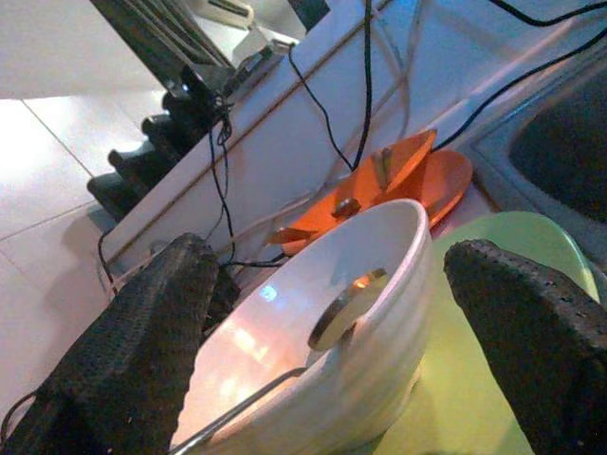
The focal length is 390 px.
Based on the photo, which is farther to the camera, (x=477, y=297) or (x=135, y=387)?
(x=477, y=297)

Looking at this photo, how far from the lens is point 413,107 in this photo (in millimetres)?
515

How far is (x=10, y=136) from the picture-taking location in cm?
74.1

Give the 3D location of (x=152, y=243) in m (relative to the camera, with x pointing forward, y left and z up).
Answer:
(0.708, 0.286, -0.029)

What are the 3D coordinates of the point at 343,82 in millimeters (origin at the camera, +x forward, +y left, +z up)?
(510, -50, 193)

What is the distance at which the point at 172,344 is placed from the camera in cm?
7.4

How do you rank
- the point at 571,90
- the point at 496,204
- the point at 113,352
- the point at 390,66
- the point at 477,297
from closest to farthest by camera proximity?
the point at 113,352, the point at 477,297, the point at 496,204, the point at 571,90, the point at 390,66

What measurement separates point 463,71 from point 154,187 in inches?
21.30

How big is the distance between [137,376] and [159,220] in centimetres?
66.2

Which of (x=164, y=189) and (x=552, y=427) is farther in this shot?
(x=164, y=189)

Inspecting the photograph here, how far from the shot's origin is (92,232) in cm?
76.1

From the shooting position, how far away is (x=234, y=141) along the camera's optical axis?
22.88 inches

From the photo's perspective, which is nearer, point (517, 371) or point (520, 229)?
point (517, 371)

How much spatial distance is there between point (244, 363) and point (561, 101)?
0.40 m

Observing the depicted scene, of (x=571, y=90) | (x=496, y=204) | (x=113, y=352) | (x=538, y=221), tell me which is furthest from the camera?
(x=571, y=90)

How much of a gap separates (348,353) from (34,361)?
633 millimetres

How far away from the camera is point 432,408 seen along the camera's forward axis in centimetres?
15.4

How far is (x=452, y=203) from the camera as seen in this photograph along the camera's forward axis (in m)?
0.33

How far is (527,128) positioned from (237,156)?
389 mm

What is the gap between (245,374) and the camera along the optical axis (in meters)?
0.23

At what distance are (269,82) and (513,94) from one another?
31.6 centimetres

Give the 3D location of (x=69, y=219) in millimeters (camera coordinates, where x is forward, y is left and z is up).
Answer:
(738, 459, 16)

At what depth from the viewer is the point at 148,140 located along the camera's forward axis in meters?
0.72
